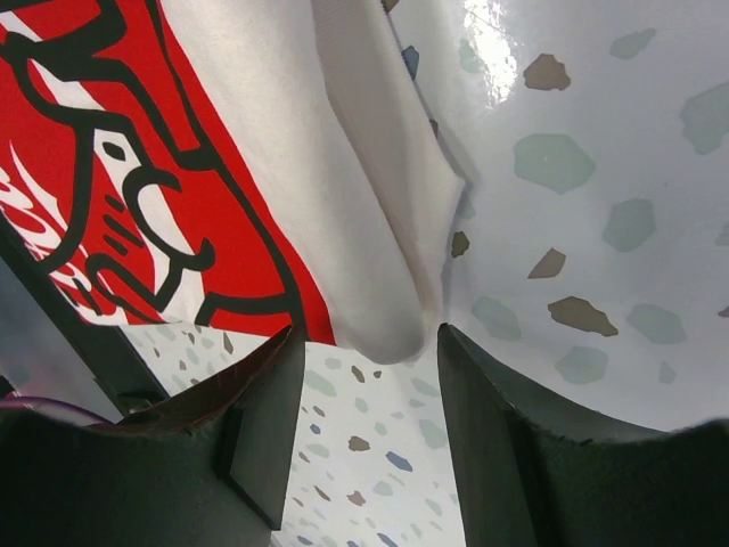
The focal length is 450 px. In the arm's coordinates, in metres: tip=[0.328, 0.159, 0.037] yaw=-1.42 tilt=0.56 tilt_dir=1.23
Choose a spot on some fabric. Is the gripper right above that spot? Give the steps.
Fabric: pixel (221, 164)
Spot straight below the gripper: (369, 334)
Offset right in the image ~ -0.049 m
Offset up in the image ~ 0.051 m
Image right, in the arm's axes = (cos(yaw), sin(yaw)) = (cos(-1.42), sin(-1.42)) = (0.150, -0.989)
Image up, in the arm's axes = (-sin(yaw), cos(yaw)) = (0.989, 0.150)
Move = offset right * image right + offset up * image up = -0.049 * (0.150, -0.989) + 0.051 * (0.989, 0.150) = (0.043, 0.056) m
Goal = tip + move = (0.328, 0.159) + (0.043, 0.056) = (0.371, 0.215) m
Length of the move = sqrt(0.043**2 + 0.056**2) = 0.071 m
Lined up (within 0.02 m)? 0.071 >= 0.02, so no
